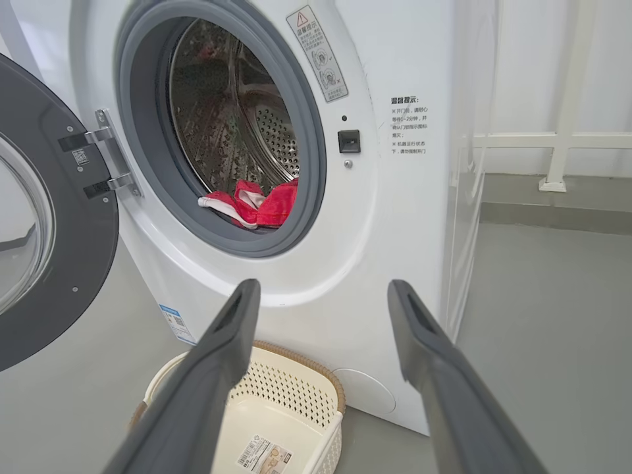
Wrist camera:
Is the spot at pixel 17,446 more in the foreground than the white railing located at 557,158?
Yes.

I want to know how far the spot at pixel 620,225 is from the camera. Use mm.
Somewhere near 804 mm.

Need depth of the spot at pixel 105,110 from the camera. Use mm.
About 472 mm from the camera.

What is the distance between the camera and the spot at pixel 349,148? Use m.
The camera is 0.321 m from the spot at pixel 349,148.

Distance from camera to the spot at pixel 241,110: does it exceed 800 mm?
No.

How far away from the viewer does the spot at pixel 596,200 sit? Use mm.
The spot at pixel 596,200 sits about 854 mm away.

